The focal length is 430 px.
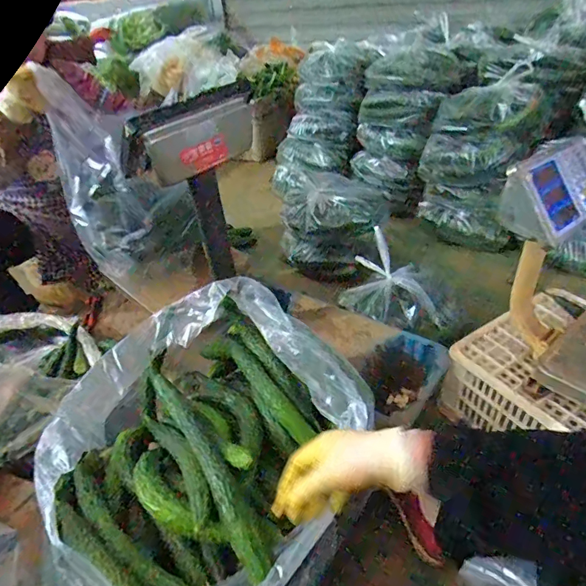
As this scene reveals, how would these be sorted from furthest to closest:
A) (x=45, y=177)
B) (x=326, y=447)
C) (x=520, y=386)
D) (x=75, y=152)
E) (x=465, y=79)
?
1. (x=465, y=79)
2. (x=45, y=177)
3. (x=75, y=152)
4. (x=520, y=386)
5. (x=326, y=447)

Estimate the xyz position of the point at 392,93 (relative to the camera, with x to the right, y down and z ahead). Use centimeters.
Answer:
(38.8, -77.2, 166.4)

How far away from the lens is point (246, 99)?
2307 mm

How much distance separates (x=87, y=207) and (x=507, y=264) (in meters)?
1.47

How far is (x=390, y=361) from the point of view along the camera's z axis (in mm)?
973

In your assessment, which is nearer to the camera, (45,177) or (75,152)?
(75,152)

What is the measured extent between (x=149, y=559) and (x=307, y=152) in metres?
1.69

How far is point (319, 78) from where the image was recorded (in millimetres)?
1840

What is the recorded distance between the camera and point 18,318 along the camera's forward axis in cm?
110.3

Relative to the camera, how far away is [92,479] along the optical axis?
2.079 feet

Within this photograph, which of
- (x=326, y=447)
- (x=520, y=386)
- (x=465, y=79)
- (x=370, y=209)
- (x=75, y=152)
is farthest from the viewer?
(x=465, y=79)

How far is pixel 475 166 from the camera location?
1.51 meters

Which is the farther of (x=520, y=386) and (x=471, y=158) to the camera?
(x=471, y=158)

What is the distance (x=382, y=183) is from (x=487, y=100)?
0.50m

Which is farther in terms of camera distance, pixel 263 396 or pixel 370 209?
pixel 370 209

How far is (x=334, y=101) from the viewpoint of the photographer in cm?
185.9

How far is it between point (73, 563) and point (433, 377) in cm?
72.8

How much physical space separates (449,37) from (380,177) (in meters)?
0.64

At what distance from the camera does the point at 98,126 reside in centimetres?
91.9

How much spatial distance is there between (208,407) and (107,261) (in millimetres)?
468

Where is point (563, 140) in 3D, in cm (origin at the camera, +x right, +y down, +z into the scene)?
(95.2, -53.5, 150.8)

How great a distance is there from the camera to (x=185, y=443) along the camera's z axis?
0.64 metres

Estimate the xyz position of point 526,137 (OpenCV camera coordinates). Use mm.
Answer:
(810, -538, 1486)
